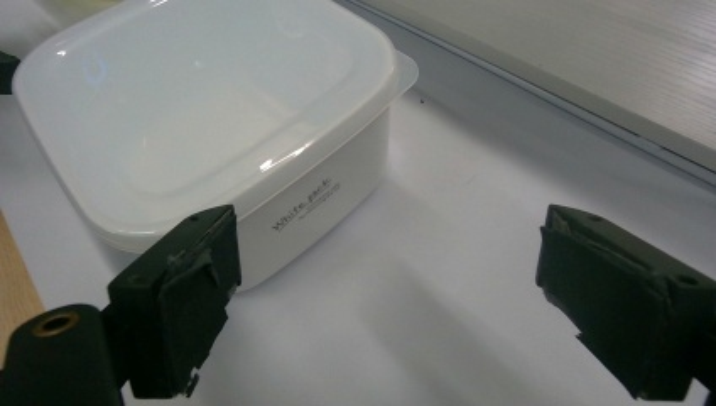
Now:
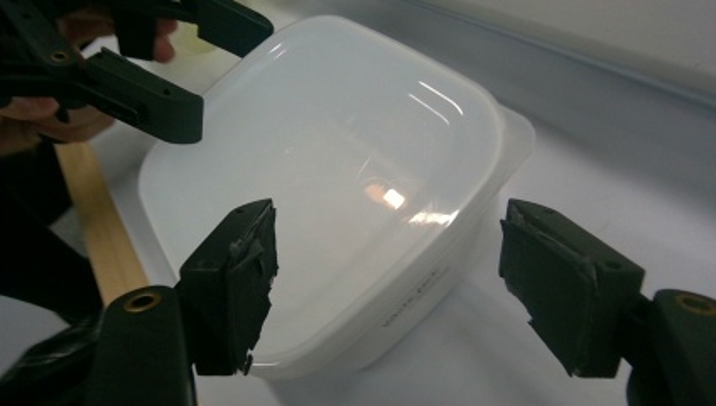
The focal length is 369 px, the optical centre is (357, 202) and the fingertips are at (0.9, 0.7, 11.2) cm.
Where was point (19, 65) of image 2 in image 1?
out of view
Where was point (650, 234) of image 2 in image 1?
[505, 187]
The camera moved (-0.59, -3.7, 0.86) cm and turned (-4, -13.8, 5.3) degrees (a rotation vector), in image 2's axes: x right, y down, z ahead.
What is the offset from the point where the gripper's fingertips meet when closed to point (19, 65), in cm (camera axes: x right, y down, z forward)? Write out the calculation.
In image 1: out of view, so can't triangulate
Depth ≈ 13.5 cm
Right of the camera ≈ -12.5 cm
Down from the camera ≈ -5.1 cm
Offset = (right, down, depth) - fingertips = (-12.5, -5.1, 13.5) - (0.9, 0.7, 11.2) = (-13.4, -5.8, 2.3) cm
Would closing now pinch that exact spot? no
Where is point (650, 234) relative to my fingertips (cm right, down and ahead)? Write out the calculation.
In image 1: (505, 187)
Lens distortion: small
Corrected for the turn = (505, 187) rotated by (4, 13.8, -5.3) degrees = (619, 137)
Parallax in y = 137 - 234 = -97 px
Pixels from centre = 137 - 202 = -65 px
Depth = (focal length · move down - pixels from centre · move ahead) / parallax = (369 · (-3.7) - (-65) · 0.86) / (-97) = (-1365.3 - (-55.9)) / (-97) = -1309.4 / (-97) = 13.5 cm
Right of the camera ≈ 10.9 cm
Down from the camera ≈ 1.2 cm
Offset = (right, down, depth) - fingertips = (10.9, 1.2, 13.5) - (0.9, 0.7, 11.2) = (10.0, 0.5, 2.3) cm
Would closing now pinch that exact spot? no
